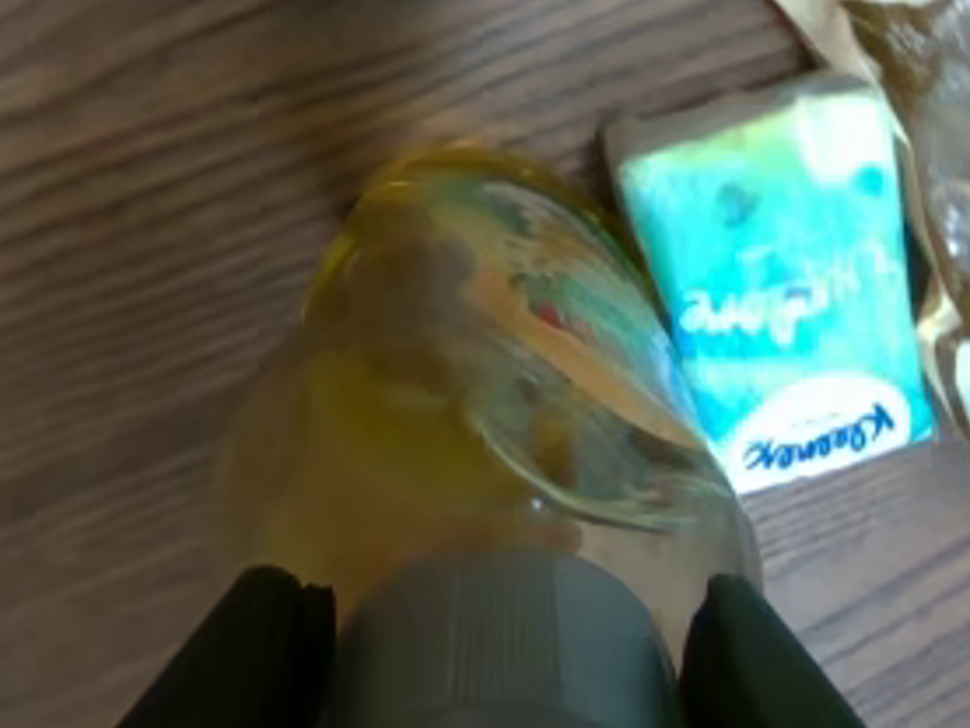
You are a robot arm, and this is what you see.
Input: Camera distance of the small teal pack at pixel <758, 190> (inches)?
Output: 7.9 inches
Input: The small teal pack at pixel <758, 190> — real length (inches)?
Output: 2.9 inches
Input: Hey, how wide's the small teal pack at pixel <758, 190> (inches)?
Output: 1.7 inches
